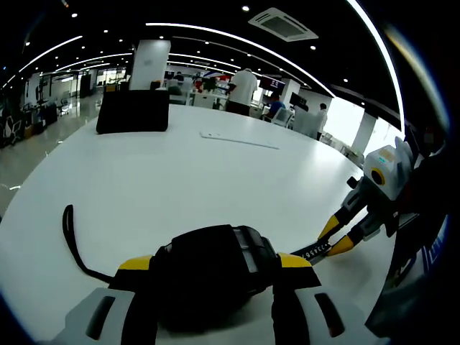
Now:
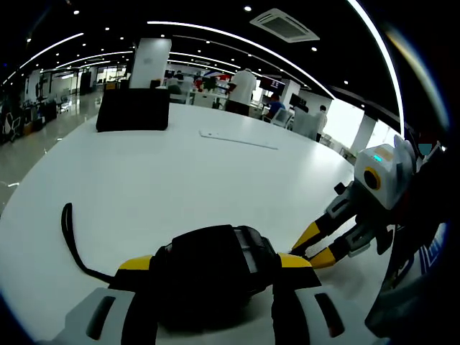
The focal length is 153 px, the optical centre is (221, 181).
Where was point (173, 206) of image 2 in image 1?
[173, 206]
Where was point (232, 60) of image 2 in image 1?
[231, 60]
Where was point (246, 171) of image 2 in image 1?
[246, 171]
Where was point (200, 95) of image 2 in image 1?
[200, 96]
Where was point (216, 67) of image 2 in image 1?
[216, 68]
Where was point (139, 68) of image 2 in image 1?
[138, 70]
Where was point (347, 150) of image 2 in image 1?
[348, 148]
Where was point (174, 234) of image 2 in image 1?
[174, 234]
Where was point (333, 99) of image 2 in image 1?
[333, 97]
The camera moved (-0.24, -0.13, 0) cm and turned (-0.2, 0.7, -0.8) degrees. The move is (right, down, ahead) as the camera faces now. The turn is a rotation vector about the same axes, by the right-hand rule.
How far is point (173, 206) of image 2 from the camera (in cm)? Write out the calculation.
Match in image 1: (173, 206)
Lens distortion: small
Without the rotation = (173, 206) rotated by (0.2, -0.7, 0.8) degrees = (171, 205)
Shift in x = 171 - 173 = -2 px, too small to triangulate
Depth ≈ 19.8 cm
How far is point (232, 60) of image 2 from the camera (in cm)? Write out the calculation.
Match in image 1: (231, 60)
Lens distortion: too large to triangulate
Depth ≈ 505.7 cm
